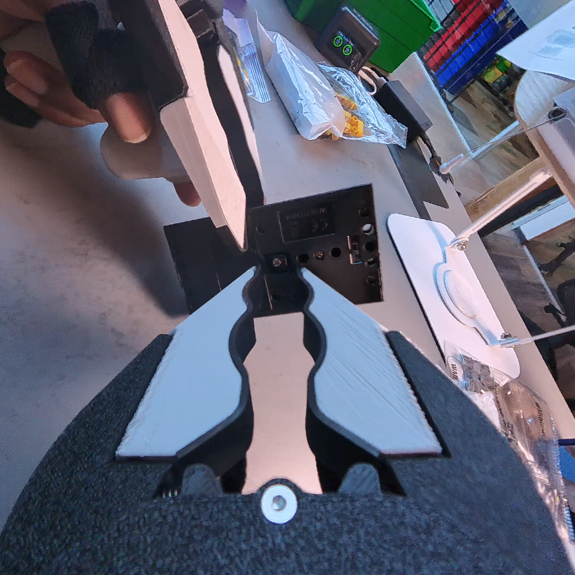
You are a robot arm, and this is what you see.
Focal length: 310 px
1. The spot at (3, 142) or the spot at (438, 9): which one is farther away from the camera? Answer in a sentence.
Of the pair the spot at (3, 142) and the spot at (438, 9), the one farther out is the spot at (438, 9).
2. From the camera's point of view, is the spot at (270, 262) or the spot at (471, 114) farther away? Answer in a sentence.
Between the spot at (471, 114) and the spot at (270, 262), the object deeper in the scene is the spot at (471, 114).
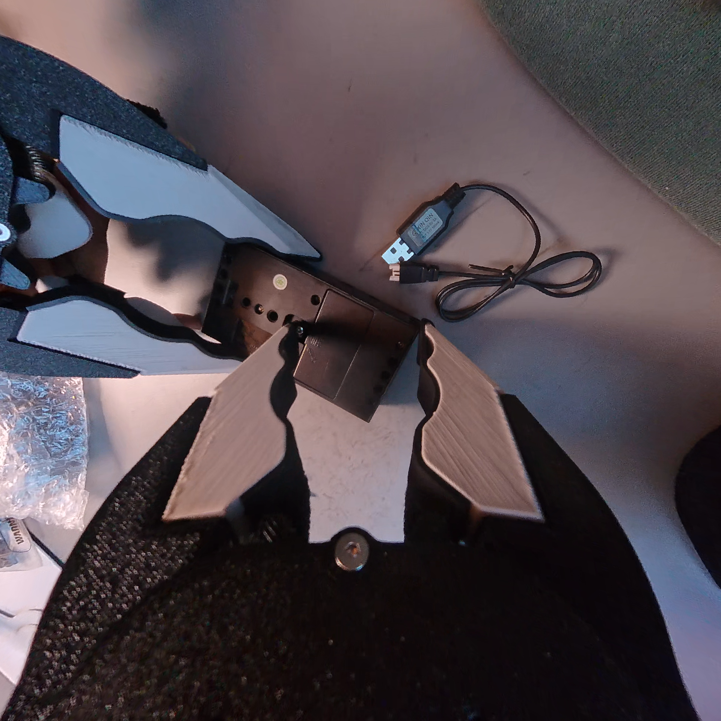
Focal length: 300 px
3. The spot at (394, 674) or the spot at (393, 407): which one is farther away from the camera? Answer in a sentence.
Of the pair the spot at (394, 674) and the spot at (393, 407), the one farther out is the spot at (393, 407).
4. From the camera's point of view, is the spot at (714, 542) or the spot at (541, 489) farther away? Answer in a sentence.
Between the spot at (541, 489) and the spot at (714, 542), the object deeper in the scene is the spot at (714, 542).
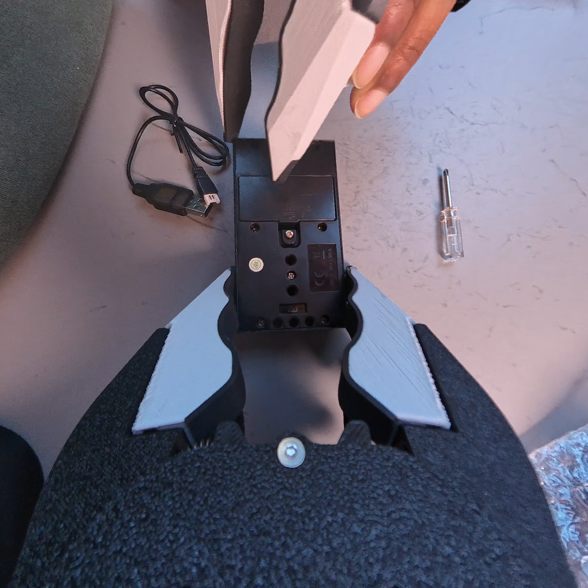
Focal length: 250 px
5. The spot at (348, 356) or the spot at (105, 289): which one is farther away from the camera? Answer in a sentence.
Of the pair the spot at (348, 356) and the spot at (105, 289), the one farther out is the spot at (105, 289).
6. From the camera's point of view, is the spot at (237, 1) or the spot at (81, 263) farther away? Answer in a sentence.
Between the spot at (81, 263) and the spot at (237, 1), the object deeper in the scene is the spot at (81, 263).
